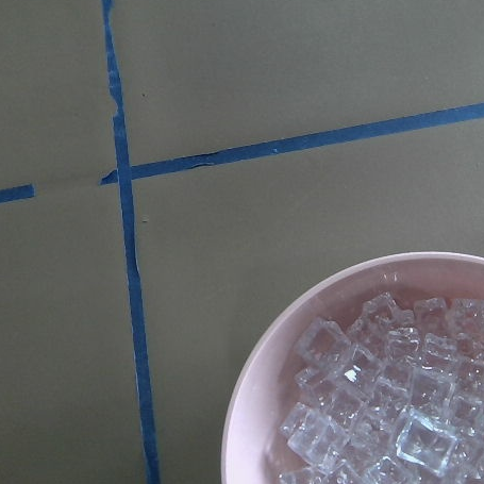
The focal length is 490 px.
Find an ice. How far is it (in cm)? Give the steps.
Pixel: (426, 443)
Edges: (402, 431), (450, 454)
Size in pixels = √((450 - 402)² + (454 - 431)²) = 53 px
Actual size ≈ 2.8 cm
Depth = focal length · actual size / size in pixels = 490 · 2.8 / 53 = 25.9 cm
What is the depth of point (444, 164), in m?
0.340
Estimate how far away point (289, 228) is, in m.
0.349
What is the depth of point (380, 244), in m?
0.340
